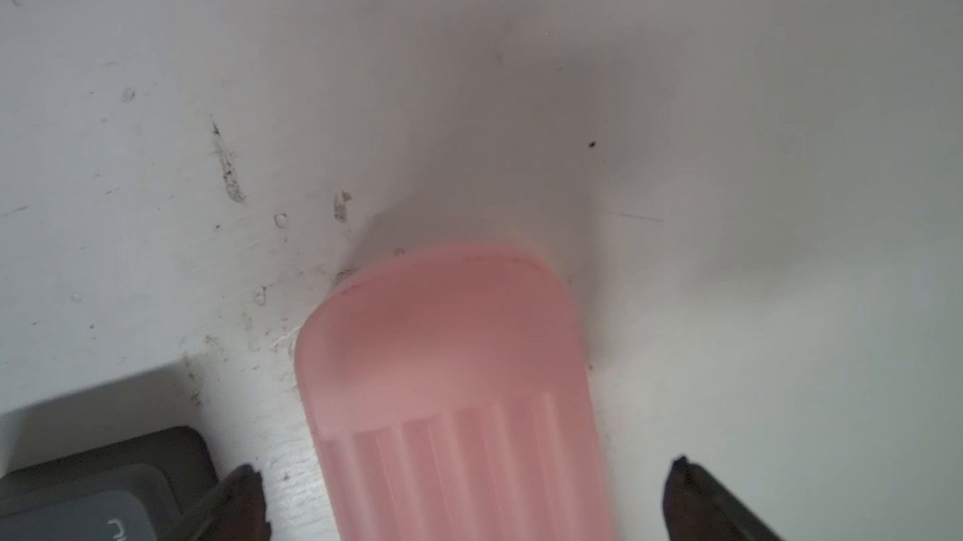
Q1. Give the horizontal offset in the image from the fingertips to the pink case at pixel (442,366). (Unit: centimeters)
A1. Best guess: 0.6 centimetres left.

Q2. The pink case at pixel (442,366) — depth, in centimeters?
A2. About 11.7 centimetres from the camera.

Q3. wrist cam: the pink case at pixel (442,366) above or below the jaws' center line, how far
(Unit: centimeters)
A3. It's 0.7 centimetres up.

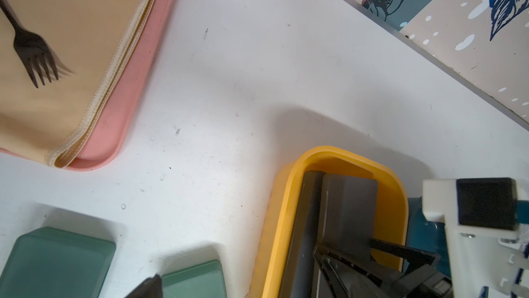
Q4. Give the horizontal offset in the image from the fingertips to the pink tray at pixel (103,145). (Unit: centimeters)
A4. Best guess: 15.5 centimetres left.

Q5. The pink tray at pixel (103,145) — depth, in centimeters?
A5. About 20.4 centimetres from the camera.

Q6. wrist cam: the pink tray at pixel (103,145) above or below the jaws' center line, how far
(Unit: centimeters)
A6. It's 1.7 centimetres up.

